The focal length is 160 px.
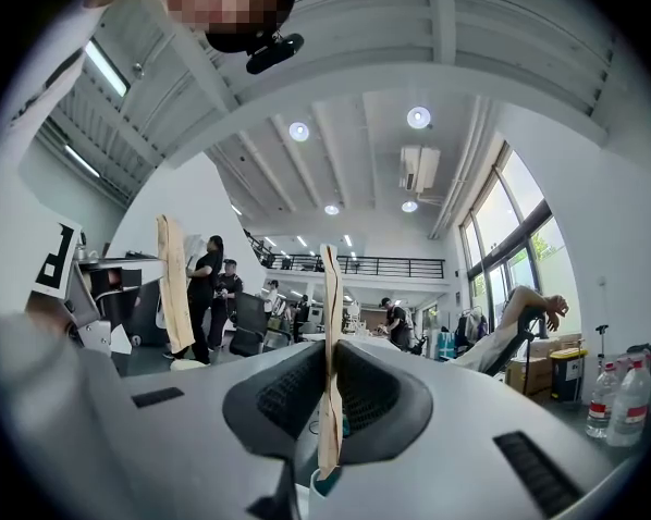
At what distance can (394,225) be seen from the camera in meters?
5.708

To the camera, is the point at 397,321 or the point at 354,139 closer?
the point at 397,321

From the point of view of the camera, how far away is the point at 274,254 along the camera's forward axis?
280.87 inches

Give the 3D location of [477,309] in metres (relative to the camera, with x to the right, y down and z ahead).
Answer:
(3.507, 1.154, 2.856)

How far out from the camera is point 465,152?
2.473m

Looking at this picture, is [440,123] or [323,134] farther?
[323,134]

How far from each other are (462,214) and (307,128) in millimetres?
4864

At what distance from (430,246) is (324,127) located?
5031mm

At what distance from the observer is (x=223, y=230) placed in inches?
141.53

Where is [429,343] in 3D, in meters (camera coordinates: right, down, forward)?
(3.190, 2.587, 4.200)

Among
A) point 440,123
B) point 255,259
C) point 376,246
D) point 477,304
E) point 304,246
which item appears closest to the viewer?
point 440,123

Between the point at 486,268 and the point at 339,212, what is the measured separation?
17.032 feet

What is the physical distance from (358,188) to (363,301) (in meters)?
4.068

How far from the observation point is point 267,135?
412.4 centimetres

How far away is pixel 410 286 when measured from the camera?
16.233 ft

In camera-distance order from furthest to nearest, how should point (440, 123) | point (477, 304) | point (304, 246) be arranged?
point (304, 246) → point (477, 304) → point (440, 123)

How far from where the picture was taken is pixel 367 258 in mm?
5630

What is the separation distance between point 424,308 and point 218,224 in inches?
269.11

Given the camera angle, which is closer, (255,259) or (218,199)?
(218,199)

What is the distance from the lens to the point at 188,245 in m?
2.720

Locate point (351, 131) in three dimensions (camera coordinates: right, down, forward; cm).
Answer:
(64.5, -344.3, 368.7)

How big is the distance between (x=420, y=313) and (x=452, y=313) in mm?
1399

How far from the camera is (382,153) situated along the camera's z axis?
4007 mm
